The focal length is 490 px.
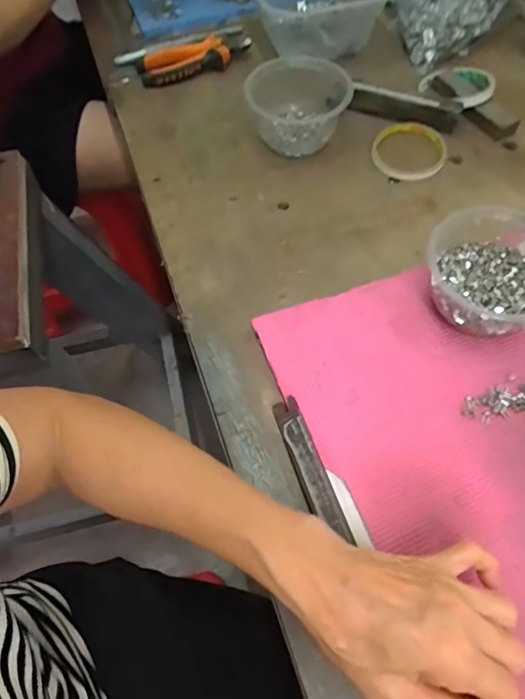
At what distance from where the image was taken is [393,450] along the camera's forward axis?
0.381 m

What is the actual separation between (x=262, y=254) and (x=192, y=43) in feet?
1.167

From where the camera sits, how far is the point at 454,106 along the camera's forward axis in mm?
554

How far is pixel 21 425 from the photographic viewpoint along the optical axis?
31.2 centimetres

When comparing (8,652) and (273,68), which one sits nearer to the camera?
(8,652)

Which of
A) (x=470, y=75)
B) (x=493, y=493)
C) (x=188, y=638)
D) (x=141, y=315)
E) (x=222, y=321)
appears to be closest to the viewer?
(x=493, y=493)

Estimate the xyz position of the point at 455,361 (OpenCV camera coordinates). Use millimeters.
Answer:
(164, 10, 413)

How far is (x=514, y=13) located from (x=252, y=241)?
0.529 meters

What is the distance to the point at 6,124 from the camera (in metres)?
0.702

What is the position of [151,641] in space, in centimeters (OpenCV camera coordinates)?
(-11.5, 30.3, 50.6)

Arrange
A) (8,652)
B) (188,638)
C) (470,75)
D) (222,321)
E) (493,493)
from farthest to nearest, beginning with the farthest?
(470,75)
(188,638)
(222,321)
(493,493)
(8,652)

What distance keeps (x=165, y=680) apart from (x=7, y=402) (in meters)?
0.348

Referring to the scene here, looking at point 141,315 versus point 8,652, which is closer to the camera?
point 8,652

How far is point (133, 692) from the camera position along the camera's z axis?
1.563ft

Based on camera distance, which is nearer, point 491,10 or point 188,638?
point 188,638

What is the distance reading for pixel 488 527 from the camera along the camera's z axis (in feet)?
1.144

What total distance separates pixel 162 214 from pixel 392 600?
413 mm

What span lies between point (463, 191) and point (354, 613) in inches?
17.39

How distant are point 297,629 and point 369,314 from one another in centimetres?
25.5

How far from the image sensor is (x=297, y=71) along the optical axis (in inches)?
21.43

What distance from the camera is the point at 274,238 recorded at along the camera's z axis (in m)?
0.501

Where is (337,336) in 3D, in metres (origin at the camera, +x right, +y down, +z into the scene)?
(0.066, -0.012, 0.426)

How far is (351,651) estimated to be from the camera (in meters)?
0.253
